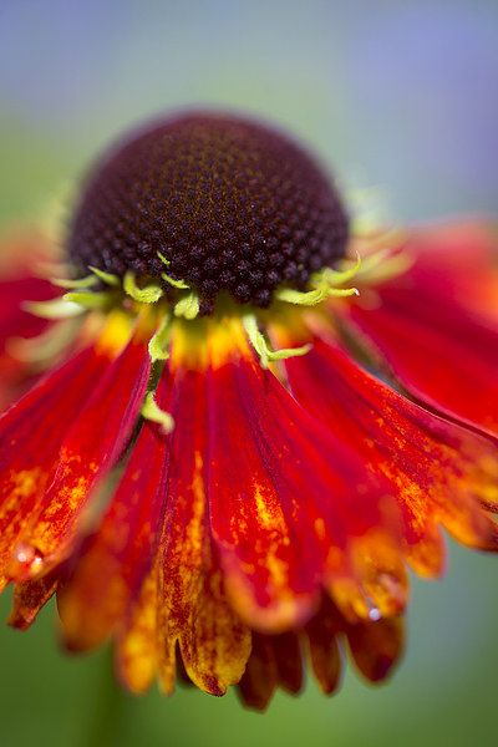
- the orange petal seen at <286, 498> camera distance: 5.9 cm
- the drooping petal seen at <193, 552> camera distance: 5.9 cm
- the flower disc florets camera distance: 6.9 cm
- the orange petal seen at <286, 498> physical width: 0.8 cm
- grip width for the flower disc florets: 1.7 cm
